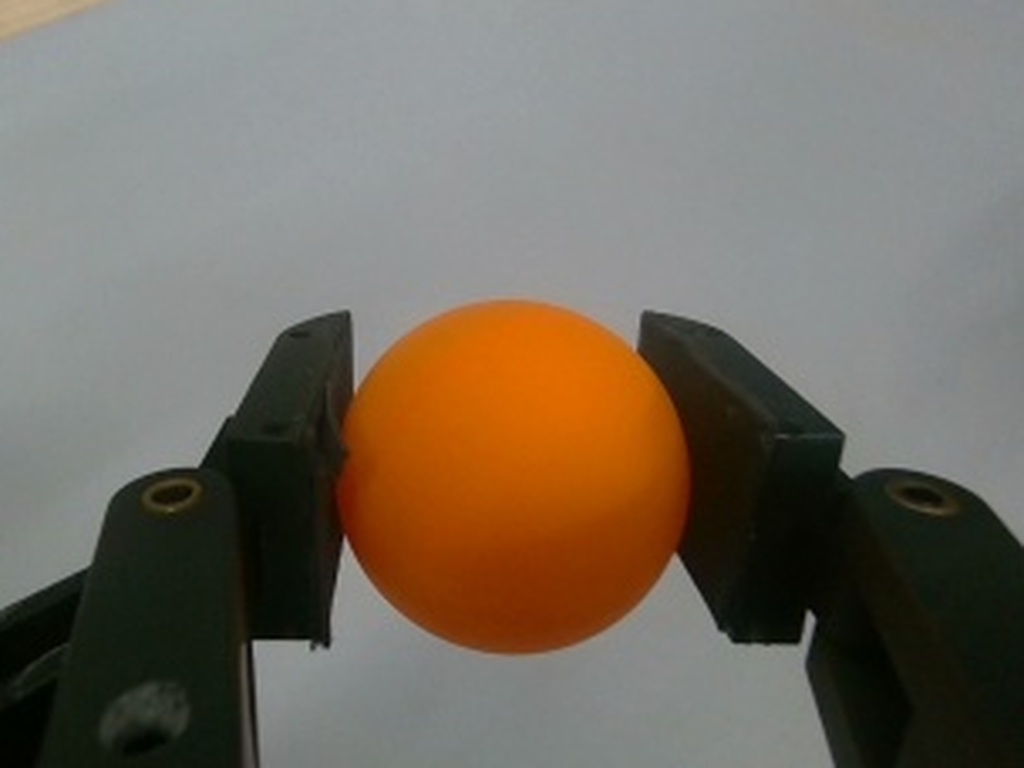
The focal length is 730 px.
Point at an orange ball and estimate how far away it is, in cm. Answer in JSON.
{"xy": [513, 490], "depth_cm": 8.0}
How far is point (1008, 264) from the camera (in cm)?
31.6
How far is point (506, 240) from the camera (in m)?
0.27
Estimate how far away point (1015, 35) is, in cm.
37.6
